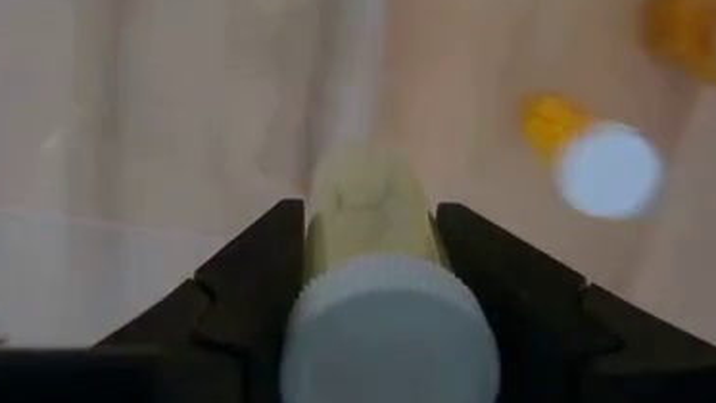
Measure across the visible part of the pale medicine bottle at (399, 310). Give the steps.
Physical size ≈ 2.2 cm
Opposite edges: (300, 293), (487, 325)
Size in the image = √((487 - 300)² + (325 - 293)²) = 190 px
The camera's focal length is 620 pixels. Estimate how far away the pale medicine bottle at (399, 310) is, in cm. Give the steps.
Depth = focal length × physical size / size in the image = 620 × 2.2 / 190 = 7.2 cm
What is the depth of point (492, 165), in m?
0.24
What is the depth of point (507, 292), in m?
0.07
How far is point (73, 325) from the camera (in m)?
0.27
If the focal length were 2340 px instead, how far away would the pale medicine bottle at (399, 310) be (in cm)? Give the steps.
Depth = focal length × physical size / size in the image = 2340 × 2.2 / 190 = 27.1 cm
